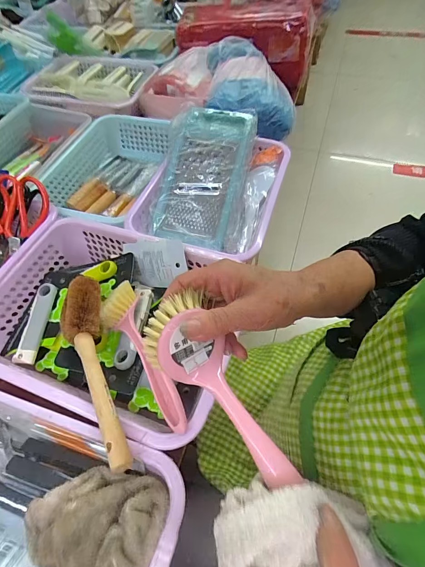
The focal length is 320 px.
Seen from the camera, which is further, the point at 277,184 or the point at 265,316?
the point at 277,184

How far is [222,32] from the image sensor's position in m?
0.81

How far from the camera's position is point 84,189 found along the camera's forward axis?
0.65 meters

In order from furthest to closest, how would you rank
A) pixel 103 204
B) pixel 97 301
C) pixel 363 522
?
1. pixel 103 204
2. pixel 97 301
3. pixel 363 522

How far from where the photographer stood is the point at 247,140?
550mm

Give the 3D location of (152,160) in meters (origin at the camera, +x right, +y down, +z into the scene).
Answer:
(-0.141, -0.287, 0.747)

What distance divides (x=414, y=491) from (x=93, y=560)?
247 millimetres

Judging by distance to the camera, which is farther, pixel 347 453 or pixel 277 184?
pixel 277 184

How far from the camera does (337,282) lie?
0.28 meters

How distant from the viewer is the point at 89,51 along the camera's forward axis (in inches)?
37.15

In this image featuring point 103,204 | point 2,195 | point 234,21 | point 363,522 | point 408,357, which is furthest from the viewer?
point 234,21

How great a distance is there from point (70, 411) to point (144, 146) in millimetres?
602

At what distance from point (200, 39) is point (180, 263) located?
26.68 inches

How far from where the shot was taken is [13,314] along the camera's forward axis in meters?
0.47

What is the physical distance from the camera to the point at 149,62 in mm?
890

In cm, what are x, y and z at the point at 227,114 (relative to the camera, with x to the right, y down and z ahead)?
(2.8, -31.8, 60.2)

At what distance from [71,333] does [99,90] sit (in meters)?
0.64

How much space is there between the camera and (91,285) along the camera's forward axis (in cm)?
39.9

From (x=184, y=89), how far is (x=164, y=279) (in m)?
0.47

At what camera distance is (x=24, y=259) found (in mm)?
473

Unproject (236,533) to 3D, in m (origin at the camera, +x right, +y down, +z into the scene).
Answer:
(0.015, 0.150, 0.192)

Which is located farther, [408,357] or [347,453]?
[347,453]

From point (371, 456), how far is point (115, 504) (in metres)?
0.22
